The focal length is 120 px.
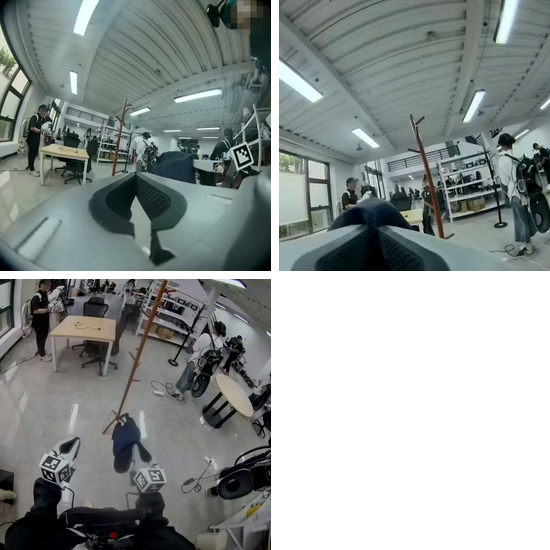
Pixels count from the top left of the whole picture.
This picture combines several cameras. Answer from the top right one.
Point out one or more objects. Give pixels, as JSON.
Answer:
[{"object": "rack", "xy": [427, 179]}, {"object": "cap", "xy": [367, 211]}]

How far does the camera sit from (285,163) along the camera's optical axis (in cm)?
194.5

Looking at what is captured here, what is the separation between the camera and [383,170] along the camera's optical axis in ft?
17.365

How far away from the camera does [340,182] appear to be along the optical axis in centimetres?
331.9

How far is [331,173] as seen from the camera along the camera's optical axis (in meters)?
3.242

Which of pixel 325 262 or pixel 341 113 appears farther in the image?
pixel 341 113

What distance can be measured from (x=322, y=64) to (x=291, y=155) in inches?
104.93

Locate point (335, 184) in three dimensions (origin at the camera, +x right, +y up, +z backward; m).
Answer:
(-2.395, -1.447, -3.087)

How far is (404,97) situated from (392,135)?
5.136 feet

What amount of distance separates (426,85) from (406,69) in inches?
22.19

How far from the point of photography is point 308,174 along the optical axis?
8.062ft

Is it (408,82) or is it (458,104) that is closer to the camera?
(408,82)

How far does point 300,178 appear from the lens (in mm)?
2241

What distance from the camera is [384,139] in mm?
3546

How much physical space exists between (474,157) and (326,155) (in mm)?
4930

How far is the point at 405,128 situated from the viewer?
348.8 cm

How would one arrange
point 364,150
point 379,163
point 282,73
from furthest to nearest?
point 379,163 > point 364,150 > point 282,73

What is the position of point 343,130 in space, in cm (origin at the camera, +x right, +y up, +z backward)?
(-171.2, 18.6, -273.1)
